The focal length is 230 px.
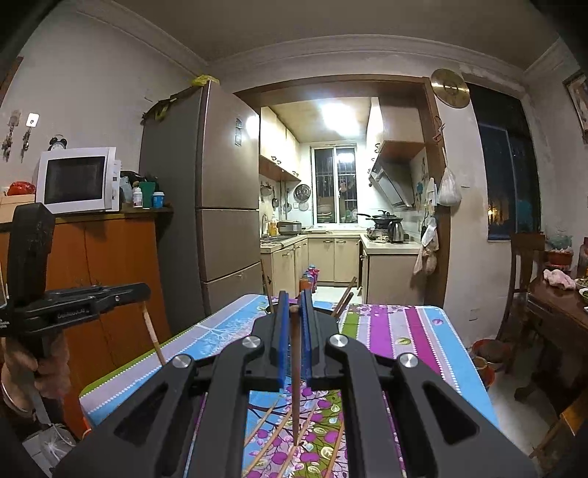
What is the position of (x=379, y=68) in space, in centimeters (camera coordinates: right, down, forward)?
(64.3, -133.2, 124.8)

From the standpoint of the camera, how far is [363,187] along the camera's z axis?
3529mm

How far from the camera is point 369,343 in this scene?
0.52m

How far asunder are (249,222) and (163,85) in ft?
4.27

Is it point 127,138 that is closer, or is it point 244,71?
point 127,138

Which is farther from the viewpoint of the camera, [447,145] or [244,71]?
[244,71]

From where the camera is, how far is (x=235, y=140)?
117.4 centimetres

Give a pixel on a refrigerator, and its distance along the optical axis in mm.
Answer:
(221, 206), 1101 mm

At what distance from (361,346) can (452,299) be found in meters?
1.71

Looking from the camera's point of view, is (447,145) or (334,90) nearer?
(447,145)

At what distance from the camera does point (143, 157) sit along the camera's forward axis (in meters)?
1.13

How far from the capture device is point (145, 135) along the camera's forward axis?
110.9cm

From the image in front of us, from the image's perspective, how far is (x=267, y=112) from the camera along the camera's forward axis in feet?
7.13

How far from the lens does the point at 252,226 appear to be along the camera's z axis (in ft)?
4.63

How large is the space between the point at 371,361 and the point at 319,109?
281.6 centimetres

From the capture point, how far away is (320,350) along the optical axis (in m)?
0.08

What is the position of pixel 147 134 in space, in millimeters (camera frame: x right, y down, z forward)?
(-955, -703, 1099)

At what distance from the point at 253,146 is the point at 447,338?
4.757ft

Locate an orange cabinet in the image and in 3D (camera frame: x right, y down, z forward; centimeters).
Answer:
[110,279], at (-78.0, 15.5, 70.3)

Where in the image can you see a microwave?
[79, 180]
